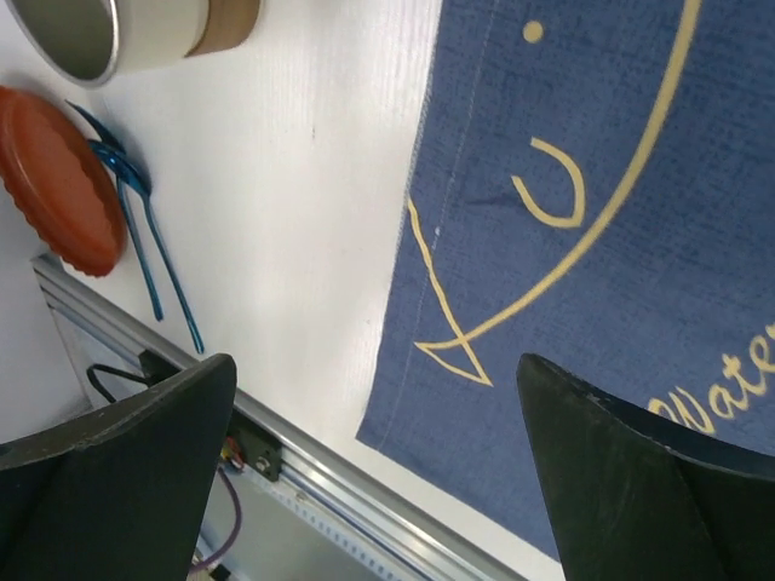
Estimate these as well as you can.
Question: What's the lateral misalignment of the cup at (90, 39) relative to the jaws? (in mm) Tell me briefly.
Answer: Probably 124 millimeters to the left.

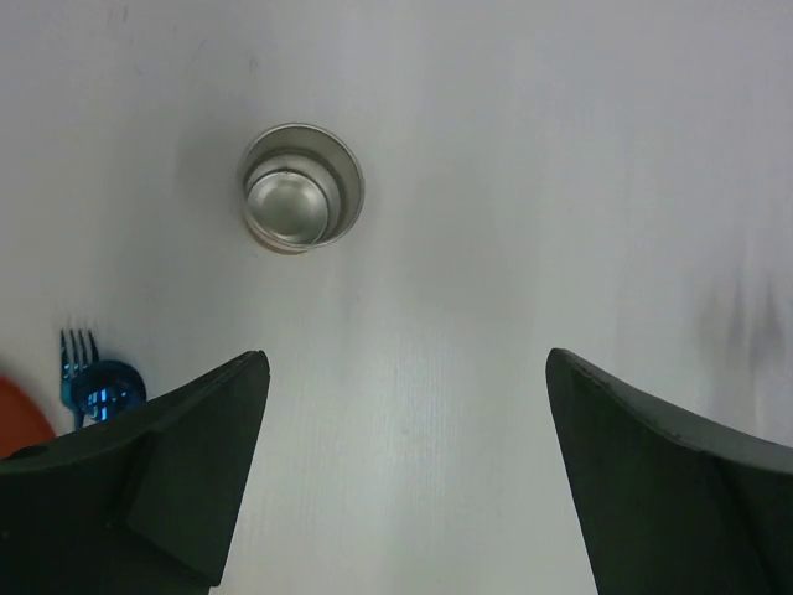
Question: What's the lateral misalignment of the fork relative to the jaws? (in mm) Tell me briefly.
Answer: Probably 221 millimeters to the left.

